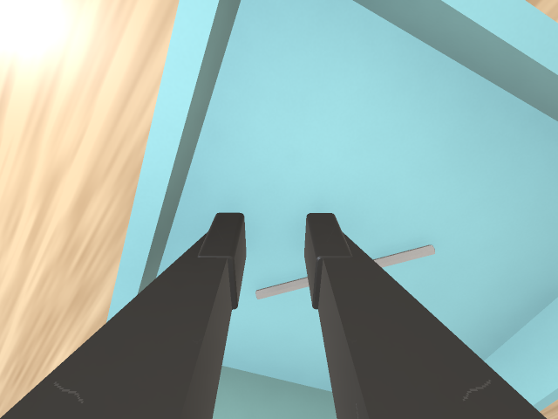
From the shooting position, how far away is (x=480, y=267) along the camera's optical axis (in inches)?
4.54

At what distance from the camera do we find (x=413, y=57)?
79mm

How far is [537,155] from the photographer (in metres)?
0.094

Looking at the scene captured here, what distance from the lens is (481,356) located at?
0.466ft

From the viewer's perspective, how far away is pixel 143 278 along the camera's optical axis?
0.083 metres

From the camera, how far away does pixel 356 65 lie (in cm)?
8.0

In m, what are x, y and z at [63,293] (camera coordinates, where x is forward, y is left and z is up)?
(0.118, 0.094, -0.037)

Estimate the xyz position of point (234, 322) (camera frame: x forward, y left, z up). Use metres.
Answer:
(0.125, 0.020, -0.052)

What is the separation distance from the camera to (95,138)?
0.293ft

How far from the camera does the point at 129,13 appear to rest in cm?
7.5
